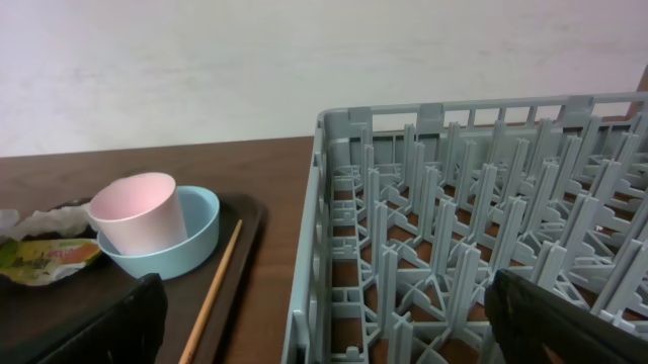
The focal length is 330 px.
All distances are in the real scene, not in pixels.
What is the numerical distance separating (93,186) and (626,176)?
73.9 cm

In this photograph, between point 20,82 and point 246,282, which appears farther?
point 20,82

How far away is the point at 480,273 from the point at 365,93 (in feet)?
1.23

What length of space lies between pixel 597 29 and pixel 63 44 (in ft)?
2.85

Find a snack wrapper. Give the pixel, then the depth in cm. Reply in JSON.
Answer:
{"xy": [46, 256], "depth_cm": 34.3}

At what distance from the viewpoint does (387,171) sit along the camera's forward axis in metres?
0.47

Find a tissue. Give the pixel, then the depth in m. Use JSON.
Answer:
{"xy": [29, 222], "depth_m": 0.380}

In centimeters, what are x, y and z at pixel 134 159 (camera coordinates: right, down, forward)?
(-33.9, -3.9, 59.3)

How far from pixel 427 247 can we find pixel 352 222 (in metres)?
0.08

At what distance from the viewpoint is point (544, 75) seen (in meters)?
0.55

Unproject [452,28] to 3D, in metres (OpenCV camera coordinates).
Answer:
(0.209, -0.242, 0.519)

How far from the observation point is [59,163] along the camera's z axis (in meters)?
0.60

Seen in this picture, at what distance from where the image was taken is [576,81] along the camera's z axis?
554 mm

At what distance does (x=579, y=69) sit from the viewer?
0.55 meters

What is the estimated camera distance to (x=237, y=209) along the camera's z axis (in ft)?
1.38

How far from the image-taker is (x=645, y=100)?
385 mm

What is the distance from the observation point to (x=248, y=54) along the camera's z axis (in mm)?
545

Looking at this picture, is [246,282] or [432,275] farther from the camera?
[246,282]

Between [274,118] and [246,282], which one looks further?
[274,118]
